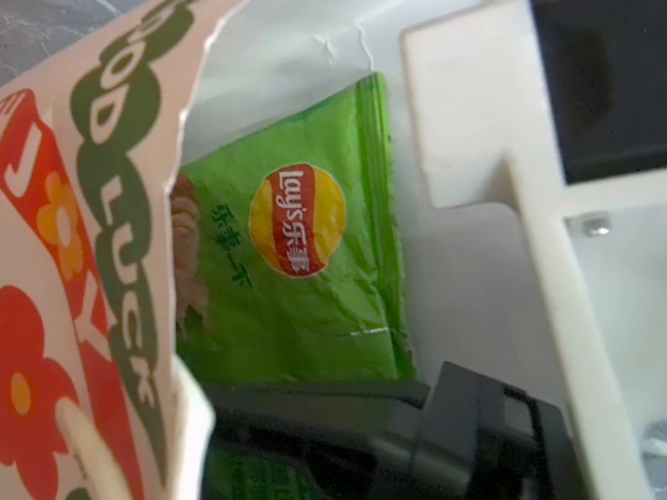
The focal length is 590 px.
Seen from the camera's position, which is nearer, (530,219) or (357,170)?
(530,219)

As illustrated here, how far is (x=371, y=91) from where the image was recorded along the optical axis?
20.9cm

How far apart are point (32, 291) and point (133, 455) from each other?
0.046 meters

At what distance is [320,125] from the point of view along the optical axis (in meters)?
0.214

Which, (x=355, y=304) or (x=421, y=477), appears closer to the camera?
(x=421, y=477)

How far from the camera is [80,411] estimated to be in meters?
0.104

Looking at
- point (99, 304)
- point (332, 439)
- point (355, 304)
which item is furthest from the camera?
point (355, 304)

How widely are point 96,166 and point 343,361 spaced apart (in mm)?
135

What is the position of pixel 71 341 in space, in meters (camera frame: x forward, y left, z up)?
(0.105, 0.050, -0.017)

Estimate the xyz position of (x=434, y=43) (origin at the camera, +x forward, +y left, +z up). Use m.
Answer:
(0.108, -0.016, 0.033)

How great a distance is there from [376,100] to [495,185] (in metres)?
0.107

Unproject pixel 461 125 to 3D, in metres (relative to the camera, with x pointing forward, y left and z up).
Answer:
(0.108, -0.020, 0.019)

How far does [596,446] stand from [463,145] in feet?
0.153

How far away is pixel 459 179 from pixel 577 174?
0.053ft

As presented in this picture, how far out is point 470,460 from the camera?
0.113m

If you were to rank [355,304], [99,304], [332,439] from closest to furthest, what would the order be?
1. [99,304]
2. [332,439]
3. [355,304]

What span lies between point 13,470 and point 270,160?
5.24 inches

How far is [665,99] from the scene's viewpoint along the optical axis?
0.340 ft

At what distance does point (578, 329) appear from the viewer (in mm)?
103

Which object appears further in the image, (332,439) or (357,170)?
(357,170)

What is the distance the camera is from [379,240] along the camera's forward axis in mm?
208

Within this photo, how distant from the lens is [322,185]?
0.699 ft

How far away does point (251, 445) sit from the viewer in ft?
0.417
